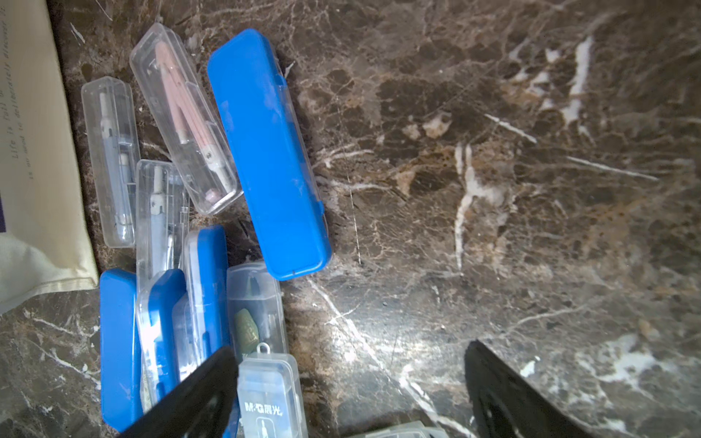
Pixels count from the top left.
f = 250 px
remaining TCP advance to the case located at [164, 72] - 0.158 m
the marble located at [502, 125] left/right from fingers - 0.085 m right
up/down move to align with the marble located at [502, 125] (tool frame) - 0.070 m up
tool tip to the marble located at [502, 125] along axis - 0.083 m
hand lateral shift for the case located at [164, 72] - 0.149 m left
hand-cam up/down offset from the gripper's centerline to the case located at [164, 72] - 0.098 m up
